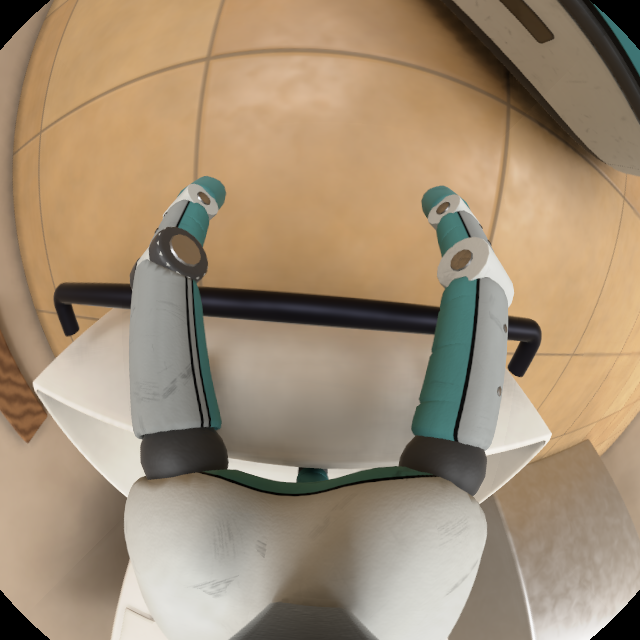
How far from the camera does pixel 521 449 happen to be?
0.156m

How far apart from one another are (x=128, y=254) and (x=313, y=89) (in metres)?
0.309

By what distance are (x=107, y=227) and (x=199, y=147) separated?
0.179m

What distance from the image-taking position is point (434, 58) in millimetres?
151

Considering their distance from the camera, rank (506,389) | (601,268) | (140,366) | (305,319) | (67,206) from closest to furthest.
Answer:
(140,366), (305,319), (506,389), (67,206), (601,268)

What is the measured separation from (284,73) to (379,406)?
0.326 m

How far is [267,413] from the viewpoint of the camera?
14.7cm

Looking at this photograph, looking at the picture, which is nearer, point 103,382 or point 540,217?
point 103,382

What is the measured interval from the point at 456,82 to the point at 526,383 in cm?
53.1

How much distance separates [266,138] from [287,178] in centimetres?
5.2

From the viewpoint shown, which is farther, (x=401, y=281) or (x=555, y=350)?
(x=555, y=350)

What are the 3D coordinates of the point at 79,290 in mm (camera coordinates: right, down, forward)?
(-181, -22, 127)

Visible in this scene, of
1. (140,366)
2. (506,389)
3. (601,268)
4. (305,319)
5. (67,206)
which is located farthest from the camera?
(601,268)

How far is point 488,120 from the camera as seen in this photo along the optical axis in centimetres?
18.3

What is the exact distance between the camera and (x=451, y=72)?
0.517ft

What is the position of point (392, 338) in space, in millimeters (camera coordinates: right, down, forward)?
(70, 18, 236)

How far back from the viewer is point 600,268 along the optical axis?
25.6cm

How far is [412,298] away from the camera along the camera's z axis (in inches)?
11.84

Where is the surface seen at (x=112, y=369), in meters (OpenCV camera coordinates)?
(-0.169, 0.040, 0.154)

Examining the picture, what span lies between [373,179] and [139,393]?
27.0 centimetres

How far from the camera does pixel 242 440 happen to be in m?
0.127

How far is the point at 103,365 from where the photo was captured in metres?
0.155

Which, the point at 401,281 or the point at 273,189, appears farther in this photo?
the point at 401,281
